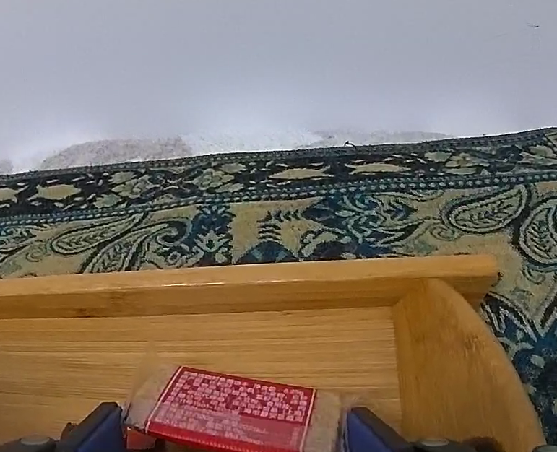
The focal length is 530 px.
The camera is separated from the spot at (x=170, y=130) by 16.7 in.
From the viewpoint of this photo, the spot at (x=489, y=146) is 13.7 in away.
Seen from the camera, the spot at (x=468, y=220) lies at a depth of 10.8 in.
